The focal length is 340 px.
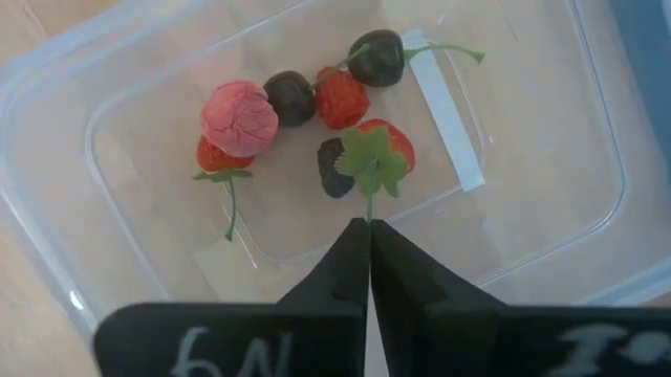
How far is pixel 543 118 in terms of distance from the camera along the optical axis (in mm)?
166

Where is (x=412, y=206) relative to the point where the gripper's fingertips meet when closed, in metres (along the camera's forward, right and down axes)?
(0.060, 0.028, -0.009)

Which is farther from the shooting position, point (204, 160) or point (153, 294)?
point (153, 294)

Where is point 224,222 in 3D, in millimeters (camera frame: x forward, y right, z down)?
(167, -54, 17)

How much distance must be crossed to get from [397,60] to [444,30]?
0.036m

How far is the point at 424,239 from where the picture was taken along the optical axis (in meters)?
0.172

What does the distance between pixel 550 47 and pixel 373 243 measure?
0.141 m

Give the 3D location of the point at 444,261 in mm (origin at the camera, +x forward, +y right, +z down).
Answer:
(174, 56, 38)

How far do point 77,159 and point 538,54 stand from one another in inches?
8.86

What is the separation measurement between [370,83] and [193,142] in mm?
87

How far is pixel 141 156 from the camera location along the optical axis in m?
0.161

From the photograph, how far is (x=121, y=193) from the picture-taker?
0.163 meters

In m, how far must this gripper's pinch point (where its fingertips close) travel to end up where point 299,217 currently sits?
0.065

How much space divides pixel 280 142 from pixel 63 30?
10.8 centimetres

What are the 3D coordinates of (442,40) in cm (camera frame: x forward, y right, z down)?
(15.8, 5.0, -6.9)

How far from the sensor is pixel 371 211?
16.5 centimetres

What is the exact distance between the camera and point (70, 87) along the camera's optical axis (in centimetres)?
15.5

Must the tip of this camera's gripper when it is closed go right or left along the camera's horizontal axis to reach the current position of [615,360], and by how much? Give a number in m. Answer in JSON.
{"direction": "right", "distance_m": 0.019}

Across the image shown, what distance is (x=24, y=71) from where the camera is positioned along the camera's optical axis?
153mm

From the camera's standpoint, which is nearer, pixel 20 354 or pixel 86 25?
pixel 86 25

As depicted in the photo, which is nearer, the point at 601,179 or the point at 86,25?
the point at 86,25

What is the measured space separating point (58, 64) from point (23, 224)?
0.259ft

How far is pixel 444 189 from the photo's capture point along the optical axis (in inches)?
6.66

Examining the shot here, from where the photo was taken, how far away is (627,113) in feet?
0.544

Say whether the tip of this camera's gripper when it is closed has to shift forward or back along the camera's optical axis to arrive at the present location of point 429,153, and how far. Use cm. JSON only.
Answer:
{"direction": "forward", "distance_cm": 5.7}
